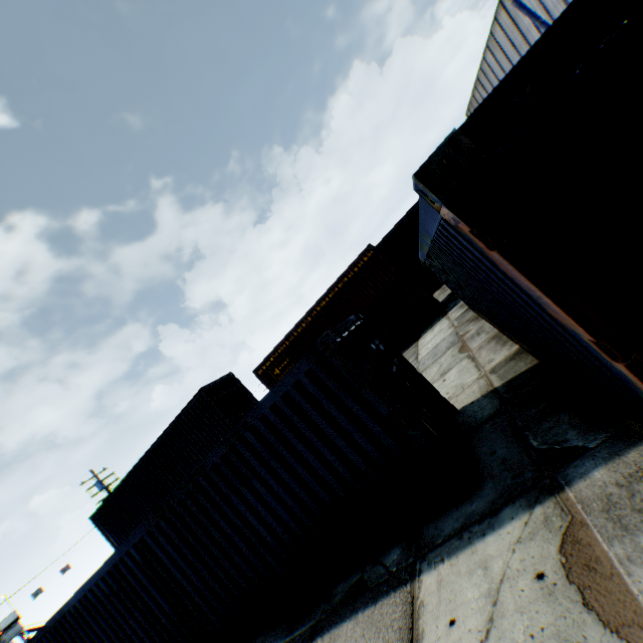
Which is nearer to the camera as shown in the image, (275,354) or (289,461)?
(289,461)

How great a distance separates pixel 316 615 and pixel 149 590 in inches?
164

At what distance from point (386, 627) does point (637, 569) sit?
2.74m

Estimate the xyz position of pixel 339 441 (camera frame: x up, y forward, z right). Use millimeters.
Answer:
(-1873, 5016, 274)

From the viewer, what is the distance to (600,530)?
2781 millimetres

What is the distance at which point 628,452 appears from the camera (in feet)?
10.3

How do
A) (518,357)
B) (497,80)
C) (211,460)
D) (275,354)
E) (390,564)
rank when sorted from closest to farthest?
(390,564) → (211,460) → (518,357) → (275,354) → (497,80)

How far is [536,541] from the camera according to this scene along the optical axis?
3.17 m

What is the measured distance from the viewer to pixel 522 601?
2822 mm

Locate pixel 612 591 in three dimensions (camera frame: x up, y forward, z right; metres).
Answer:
(-2.00, 2.39, 2.16)

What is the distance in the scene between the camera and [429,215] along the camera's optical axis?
2.30 meters

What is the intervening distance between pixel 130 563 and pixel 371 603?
5562mm

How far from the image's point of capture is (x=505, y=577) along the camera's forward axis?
312cm

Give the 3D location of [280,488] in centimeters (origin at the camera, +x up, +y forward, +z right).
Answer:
(-284, 546, -69)

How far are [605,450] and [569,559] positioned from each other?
1220 mm

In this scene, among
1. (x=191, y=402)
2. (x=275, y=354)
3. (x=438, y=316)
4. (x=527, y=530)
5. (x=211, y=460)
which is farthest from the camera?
(x=275, y=354)

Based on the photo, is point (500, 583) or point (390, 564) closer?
point (500, 583)

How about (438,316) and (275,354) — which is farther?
(275,354)

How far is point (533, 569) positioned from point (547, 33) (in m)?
3.97

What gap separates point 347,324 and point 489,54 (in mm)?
31150

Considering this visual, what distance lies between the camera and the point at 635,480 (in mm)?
2883

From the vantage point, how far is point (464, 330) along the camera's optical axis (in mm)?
11773

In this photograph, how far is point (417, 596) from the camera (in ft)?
12.4
